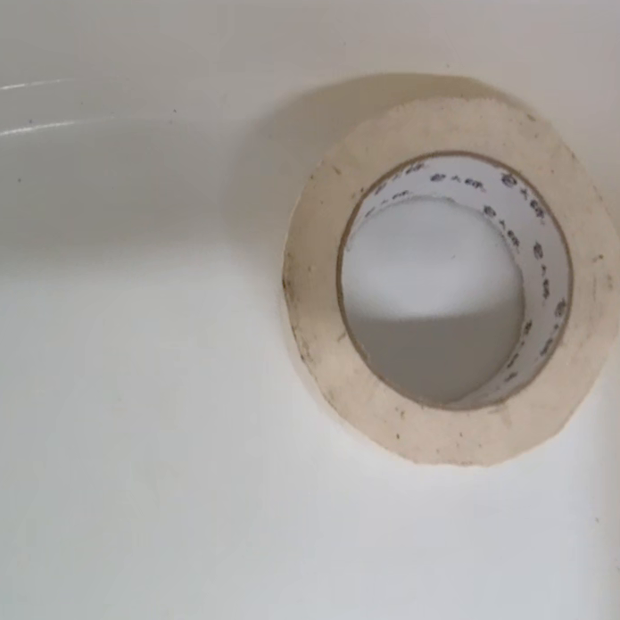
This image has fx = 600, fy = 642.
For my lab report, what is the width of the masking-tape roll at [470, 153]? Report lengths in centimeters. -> 11.4 cm
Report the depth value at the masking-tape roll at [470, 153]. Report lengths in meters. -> 0.200 m
